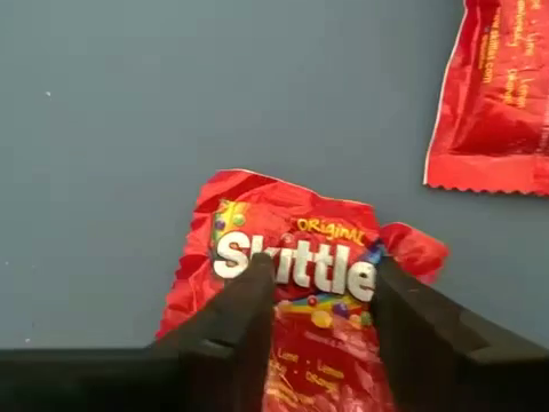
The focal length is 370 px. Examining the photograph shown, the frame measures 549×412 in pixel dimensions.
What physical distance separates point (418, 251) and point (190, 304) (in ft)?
0.22

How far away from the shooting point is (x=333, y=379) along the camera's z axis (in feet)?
0.33

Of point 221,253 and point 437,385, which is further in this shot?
point 221,253

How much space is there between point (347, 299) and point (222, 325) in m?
0.05

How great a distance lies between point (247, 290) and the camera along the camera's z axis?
3.20 inches

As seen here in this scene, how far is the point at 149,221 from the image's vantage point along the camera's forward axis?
112 mm

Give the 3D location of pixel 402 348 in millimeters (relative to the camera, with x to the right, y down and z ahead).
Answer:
(28, 32, 80)

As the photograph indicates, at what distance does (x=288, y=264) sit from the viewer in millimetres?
108

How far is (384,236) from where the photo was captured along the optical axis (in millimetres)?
108

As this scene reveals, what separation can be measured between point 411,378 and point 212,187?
7.3 centimetres

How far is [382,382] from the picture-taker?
0.10m

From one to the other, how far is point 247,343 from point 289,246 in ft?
0.15

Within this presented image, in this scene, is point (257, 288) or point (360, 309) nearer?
point (257, 288)

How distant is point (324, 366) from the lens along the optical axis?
0.330ft

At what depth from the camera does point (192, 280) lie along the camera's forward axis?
111 millimetres

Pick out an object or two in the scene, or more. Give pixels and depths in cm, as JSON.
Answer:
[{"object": "red packet", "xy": [294, 285], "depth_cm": 10.7}]

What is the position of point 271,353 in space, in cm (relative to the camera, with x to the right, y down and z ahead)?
(-0.1, 4.1, 10.2)
